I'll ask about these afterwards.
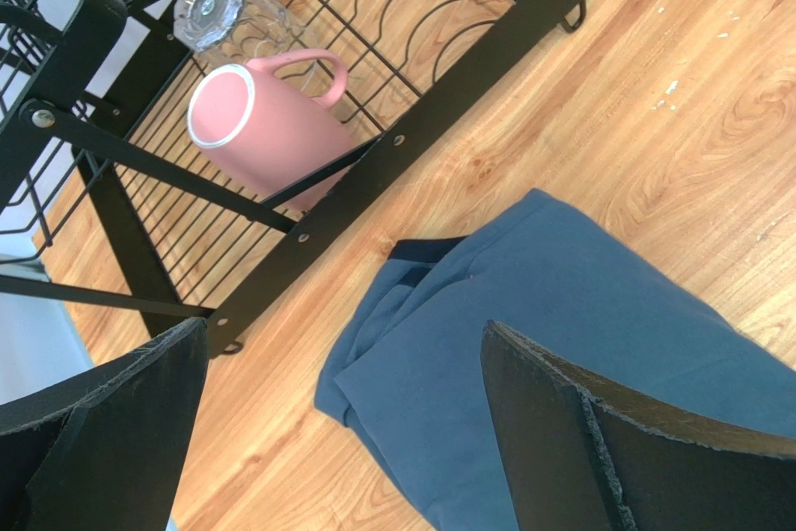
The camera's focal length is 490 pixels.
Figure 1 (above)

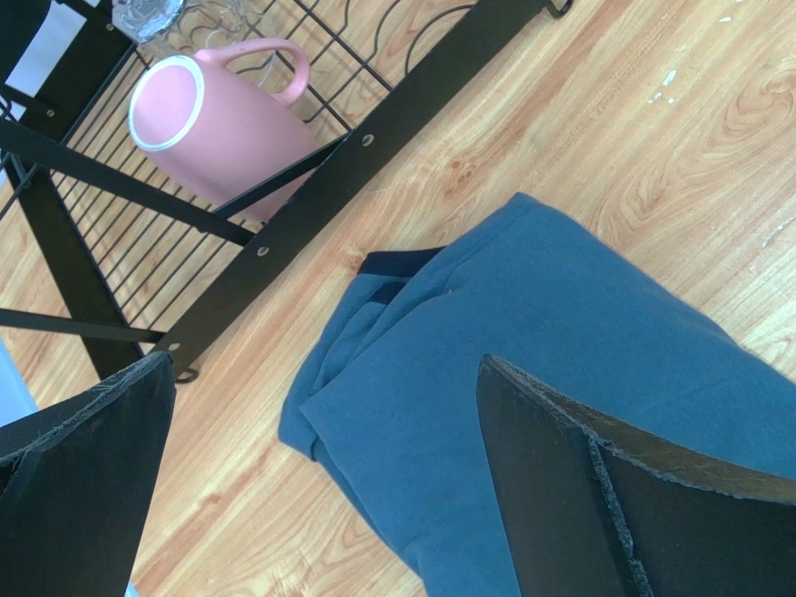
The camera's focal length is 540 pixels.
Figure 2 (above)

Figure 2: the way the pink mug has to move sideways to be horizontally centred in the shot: right.
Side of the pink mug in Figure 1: left.
